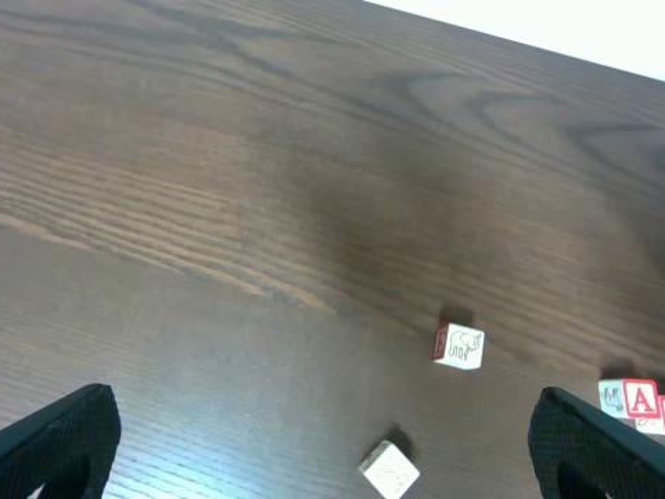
- Does the cube at (x=629, y=395) appear on the right-hand side relative to the gripper? Return JSON.
- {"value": true}
- From the tips of the fingers, how far forward along the approach axis is the block at (x=460, y=340) (m)? Roughly is fine. Return JSON.
- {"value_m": 0.22}
- Estimate how much forward motion is left before the fingertips draw even with the cube at (x=629, y=395). Answer in m. Roughly is fine. Return JSON.
- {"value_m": 0.20}
- The block at (x=460, y=340) sideways from the fingers: how far (m)? Roughly is fine. Return JSON. Count right as positive.
- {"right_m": 0.11}
